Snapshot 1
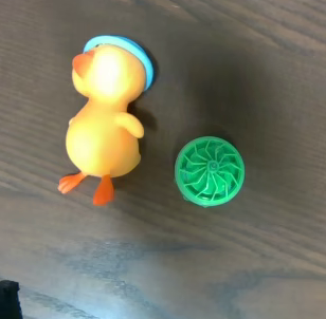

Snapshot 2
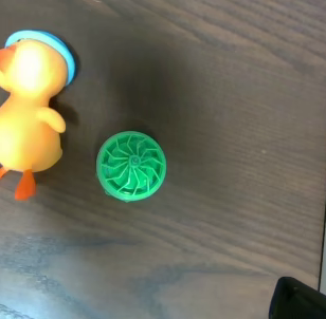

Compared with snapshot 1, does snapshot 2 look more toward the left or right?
right

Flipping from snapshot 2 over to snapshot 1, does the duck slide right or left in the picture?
right

